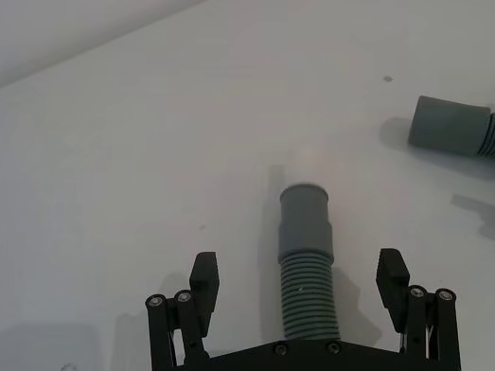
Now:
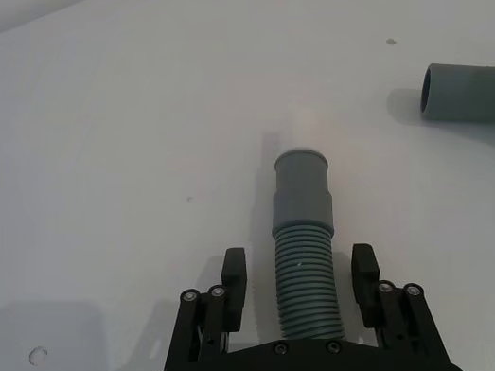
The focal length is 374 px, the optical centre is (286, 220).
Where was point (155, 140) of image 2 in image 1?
[170, 175]
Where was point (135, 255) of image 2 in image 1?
[155, 281]
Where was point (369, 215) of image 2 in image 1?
[366, 239]
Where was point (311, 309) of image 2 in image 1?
[311, 329]
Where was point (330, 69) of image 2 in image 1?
[328, 104]
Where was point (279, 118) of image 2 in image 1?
[282, 151]
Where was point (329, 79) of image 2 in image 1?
[328, 113]
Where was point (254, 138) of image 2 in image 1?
[259, 170]
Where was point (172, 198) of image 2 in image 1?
[187, 228]
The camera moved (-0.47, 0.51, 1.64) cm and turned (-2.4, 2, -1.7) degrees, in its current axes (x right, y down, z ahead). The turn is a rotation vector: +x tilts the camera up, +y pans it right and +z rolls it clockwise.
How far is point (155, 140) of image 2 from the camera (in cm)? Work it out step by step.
Match in image 1: (170, 175)
Lens distortion: small
Corrected for the turn = (170, 175) rotated by (2.4, -2, 1.7) degrees = (156, 155)
Parallax in y = 155 − 140 = 15 px
Pixels from centre = 155 − 220 = -65 px
Depth = (focal length × move down − pixels from centre × move ahead) ÷ parallax = (374 × 0.51 − (-65) × 1.64) ÷ 15 = (190.74 − (-106.6)) ÷ 15 = 297.34 ÷ 15 = 19.8 cm
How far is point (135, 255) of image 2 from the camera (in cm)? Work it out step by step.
Match in image 1: (155, 281)
Lens distortion: small
Corrected for the turn = (155, 281) rotated by (2.4, -2, 1.7) degrees = (139, 262)
Parallax in y = 262 − 255 = 7 px, too small to triangulate
Estimated depth ≈ 16.7 cm
